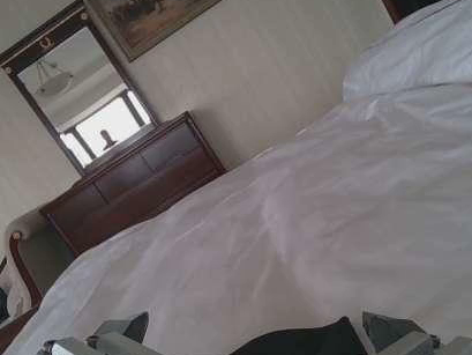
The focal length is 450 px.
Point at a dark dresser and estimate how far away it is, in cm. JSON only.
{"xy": [172, 161], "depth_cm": 289.2}
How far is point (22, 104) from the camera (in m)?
3.21
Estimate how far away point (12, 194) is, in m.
3.35
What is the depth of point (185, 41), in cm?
318.0
